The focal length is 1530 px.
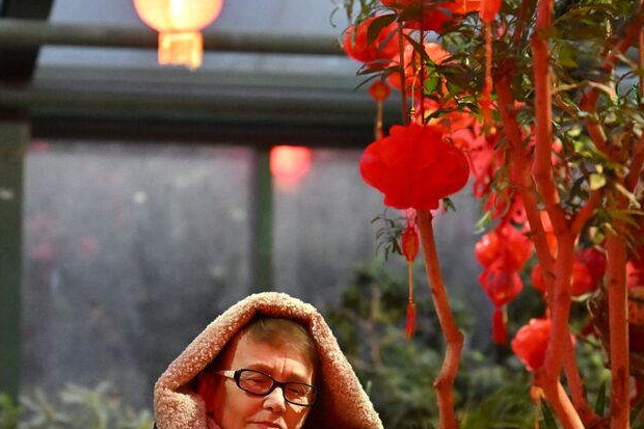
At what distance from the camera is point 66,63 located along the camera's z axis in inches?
263

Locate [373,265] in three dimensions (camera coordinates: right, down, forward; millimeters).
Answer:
(220, 218, 6544)

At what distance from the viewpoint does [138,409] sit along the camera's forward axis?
22.0 ft

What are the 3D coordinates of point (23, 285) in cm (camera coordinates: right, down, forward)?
(-135, 32, 685)

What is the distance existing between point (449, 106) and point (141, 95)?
14.8ft

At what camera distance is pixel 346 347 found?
20.8 feet

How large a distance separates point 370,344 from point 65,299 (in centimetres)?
149

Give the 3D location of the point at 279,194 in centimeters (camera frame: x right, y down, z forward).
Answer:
(-20, -9, 717)

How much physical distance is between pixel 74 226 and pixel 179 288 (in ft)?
1.83

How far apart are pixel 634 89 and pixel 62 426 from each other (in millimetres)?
4532

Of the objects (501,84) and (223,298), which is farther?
(223,298)

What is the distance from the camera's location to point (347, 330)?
638 cm

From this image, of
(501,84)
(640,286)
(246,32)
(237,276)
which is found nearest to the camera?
(501,84)

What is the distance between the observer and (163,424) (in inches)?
79.8

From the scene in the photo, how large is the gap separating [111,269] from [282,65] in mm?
1218

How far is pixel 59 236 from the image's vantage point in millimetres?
6941

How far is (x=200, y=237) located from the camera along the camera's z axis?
7.10 m

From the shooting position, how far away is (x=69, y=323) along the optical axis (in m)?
6.91

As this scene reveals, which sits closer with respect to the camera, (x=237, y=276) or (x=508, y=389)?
(x=508, y=389)

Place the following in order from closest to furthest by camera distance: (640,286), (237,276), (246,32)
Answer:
1. (640,286)
2. (246,32)
3. (237,276)

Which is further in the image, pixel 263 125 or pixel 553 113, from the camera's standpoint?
pixel 263 125

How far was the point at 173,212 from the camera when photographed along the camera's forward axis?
7.09 m

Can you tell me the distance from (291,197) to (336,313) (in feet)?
2.97
